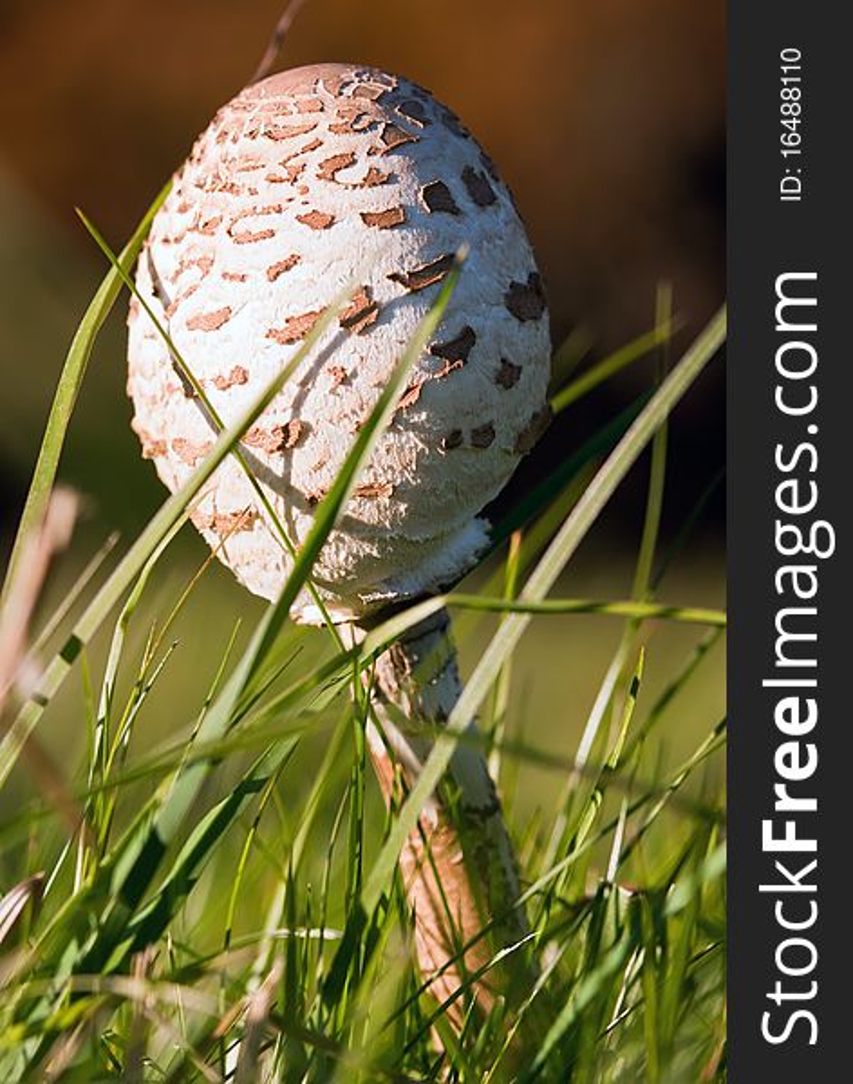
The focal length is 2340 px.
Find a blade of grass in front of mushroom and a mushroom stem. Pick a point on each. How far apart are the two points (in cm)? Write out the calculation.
Blade of grass in front of mushroom: pixel (261, 644), depth ≈ 28.6 cm
Mushroom stem: pixel (449, 831), depth ≈ 35.9 cm
Gap across the image ≈ 4.0 cm
Depth gap = 35.9 - 28.6 = 7.3 cm
Straight-line distance = √(gap across the image² + depth gap²) = √(4.0² + 7.3²) = 8.3 cm
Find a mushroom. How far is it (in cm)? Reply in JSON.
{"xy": [440, 447], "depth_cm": 33.5}
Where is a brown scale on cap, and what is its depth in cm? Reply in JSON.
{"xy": [425, 273], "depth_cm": 33.1}
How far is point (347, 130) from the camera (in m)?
0.34
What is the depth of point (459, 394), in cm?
33.4
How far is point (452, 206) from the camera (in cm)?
33.6
